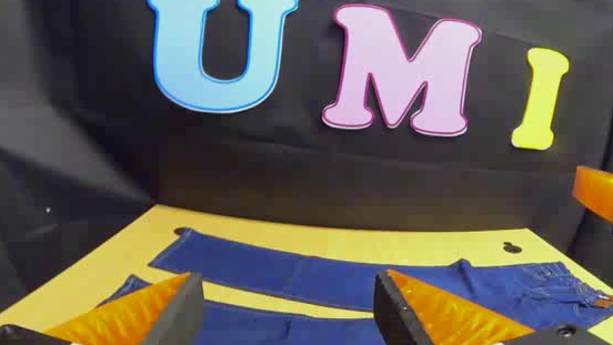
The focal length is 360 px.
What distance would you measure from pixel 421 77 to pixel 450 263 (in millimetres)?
520

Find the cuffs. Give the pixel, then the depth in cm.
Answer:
(170,253), 71.8 cm

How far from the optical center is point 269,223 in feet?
3.067

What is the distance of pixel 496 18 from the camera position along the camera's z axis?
2.461 feet

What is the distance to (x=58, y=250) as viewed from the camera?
0.794m

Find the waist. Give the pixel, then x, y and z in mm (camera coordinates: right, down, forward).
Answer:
(564, 292), at (591, 348, 623)

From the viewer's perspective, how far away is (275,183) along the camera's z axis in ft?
2.872

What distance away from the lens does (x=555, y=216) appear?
0.995 m

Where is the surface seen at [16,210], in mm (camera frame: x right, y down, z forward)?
(-708, 145, 663)

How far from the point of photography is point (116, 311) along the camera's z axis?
109 mm

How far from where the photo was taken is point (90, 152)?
2.629 feet

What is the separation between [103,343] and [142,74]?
78.8cm

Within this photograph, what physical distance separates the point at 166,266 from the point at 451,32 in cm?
88.2

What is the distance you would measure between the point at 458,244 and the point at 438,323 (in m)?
0.898

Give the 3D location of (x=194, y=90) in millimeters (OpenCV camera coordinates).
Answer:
(-253, -206, 753)

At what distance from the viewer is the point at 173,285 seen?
13.7cm
